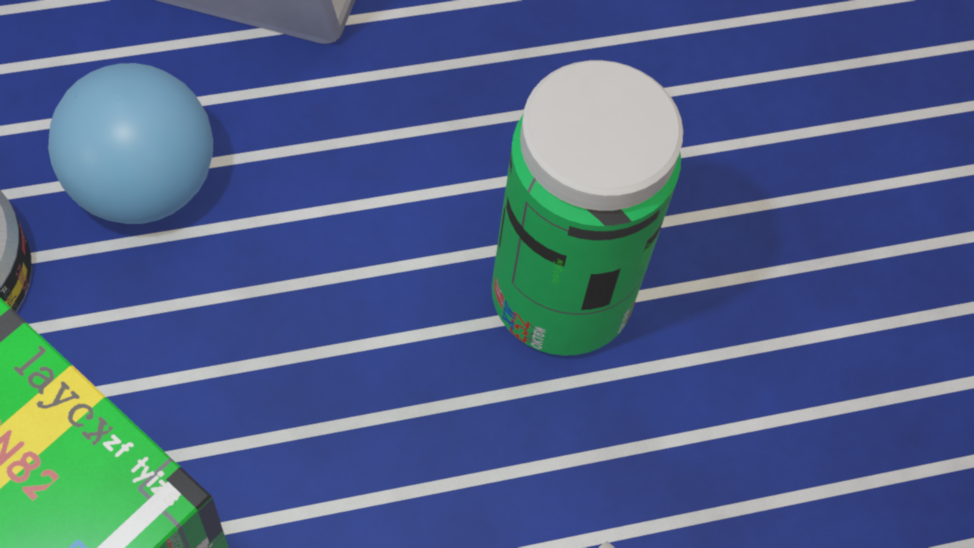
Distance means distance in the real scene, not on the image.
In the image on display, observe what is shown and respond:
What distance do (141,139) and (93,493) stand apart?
0.855 feet

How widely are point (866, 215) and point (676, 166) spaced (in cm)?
18.1

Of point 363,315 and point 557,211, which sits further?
point 363,315

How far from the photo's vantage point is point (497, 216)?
67.9 centimetres

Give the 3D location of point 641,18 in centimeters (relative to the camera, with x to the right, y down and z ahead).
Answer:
(8.0, -13.2, 74.0)

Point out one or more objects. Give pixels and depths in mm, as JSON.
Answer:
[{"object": "jar", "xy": [584, 204], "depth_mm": 530}]

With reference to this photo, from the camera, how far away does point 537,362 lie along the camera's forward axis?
25.40 inches

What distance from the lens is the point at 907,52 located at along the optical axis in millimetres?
740

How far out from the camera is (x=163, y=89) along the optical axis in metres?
0.622

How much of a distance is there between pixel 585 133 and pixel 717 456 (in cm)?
17.7

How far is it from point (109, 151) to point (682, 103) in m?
0.282

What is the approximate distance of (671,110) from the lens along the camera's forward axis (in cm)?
54.0

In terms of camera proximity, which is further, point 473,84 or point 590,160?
point 473,84

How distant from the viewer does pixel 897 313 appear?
66.9 centimetres

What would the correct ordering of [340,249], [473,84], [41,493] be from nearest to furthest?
1. [41,493]
2. [340,249]
3. [473,84]

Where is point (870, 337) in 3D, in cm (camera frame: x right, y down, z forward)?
(17.7, 2.9, 66.2)

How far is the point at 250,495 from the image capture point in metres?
0.608

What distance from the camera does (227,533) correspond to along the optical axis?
0.600 metres
